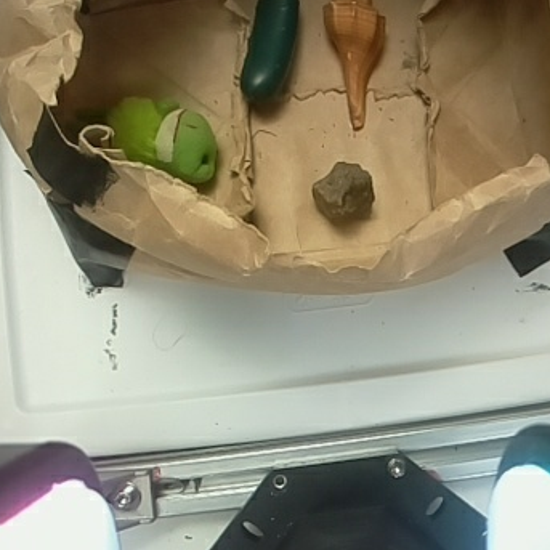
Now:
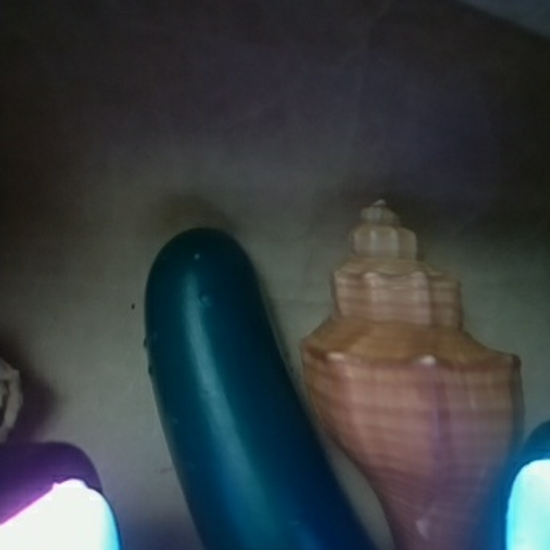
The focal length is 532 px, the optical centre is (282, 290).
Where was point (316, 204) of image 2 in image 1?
out of view
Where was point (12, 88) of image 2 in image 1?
out of view
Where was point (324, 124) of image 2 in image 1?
out of view
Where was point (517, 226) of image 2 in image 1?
out of view
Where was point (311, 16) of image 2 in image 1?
out of view
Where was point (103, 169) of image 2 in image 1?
out of view
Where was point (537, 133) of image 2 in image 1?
out of view
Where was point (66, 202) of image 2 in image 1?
out of view
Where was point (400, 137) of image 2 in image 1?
out of view
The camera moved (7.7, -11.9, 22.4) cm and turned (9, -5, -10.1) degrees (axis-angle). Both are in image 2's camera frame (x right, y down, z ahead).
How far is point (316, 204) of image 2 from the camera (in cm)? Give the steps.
Same point in image 1: out of view, so can't triangulate
Depth ~ 10.1 cm
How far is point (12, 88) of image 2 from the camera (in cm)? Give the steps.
Same point in image 1: out of view, so can't triangulate
Depth ~ 8.9 cm
